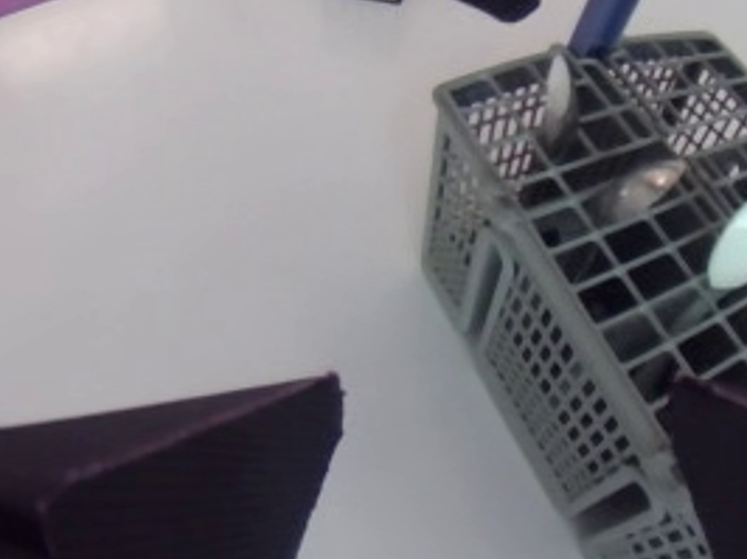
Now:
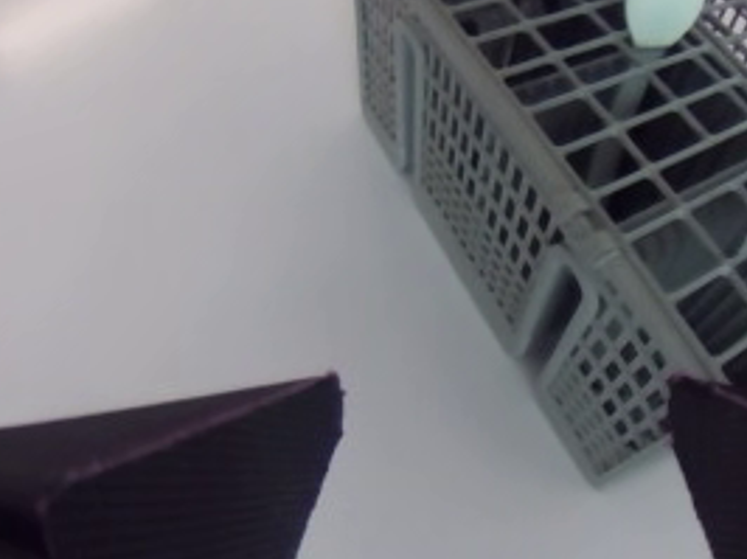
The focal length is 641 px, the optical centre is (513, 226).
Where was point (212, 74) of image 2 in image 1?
[264, 203]
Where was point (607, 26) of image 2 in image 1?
[689, 262]
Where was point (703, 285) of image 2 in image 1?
out of view
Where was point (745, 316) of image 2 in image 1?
out of view
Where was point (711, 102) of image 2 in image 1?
out of view
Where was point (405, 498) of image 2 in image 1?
out of view
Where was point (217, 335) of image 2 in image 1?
hidden
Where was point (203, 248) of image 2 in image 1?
hidden
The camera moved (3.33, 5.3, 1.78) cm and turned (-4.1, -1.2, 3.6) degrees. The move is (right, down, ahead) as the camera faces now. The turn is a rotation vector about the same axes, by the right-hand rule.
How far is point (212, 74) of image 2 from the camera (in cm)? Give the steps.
Match in image 1: (264, 203)
Lens distortion: too large to triangulate
Depth ≈ 30.7 cm
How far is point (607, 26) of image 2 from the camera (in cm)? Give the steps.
Match in image 1: (689, 262)
Lens distortion: too large to triangulate
Depth ≈ 18.3 cm
